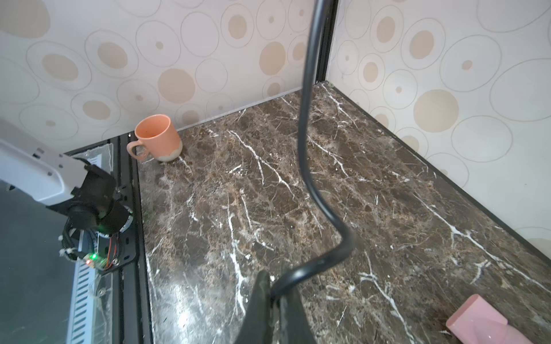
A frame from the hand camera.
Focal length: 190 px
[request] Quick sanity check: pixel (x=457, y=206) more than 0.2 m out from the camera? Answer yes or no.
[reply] yes
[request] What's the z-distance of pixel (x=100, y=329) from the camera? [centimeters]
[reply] 33.1 cm
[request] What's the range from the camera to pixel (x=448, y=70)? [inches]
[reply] 17.6 in
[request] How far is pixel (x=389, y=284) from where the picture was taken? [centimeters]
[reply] 36.2 cm
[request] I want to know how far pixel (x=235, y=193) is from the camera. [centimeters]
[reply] 48.5 cm
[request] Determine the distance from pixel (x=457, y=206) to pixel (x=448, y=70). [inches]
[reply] 11.7 in
